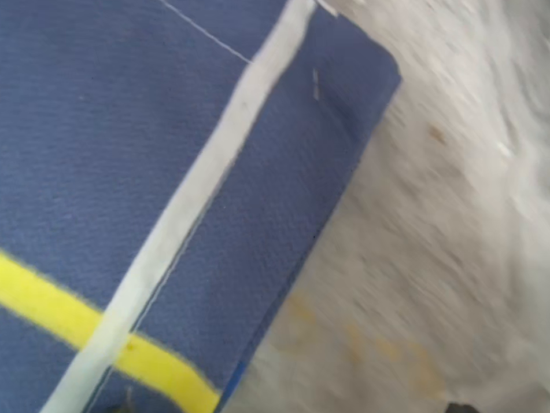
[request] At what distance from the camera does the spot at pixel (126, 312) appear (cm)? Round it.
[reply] 9 centimetres.
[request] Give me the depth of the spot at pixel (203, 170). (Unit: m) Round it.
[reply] 0.10 metres.
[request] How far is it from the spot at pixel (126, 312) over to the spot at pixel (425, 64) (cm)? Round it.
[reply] 12 centimetres.
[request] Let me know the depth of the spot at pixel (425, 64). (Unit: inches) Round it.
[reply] 5 inches.
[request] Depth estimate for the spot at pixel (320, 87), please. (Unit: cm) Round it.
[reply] 11 centimetres.
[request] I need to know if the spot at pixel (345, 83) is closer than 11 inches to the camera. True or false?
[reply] True.
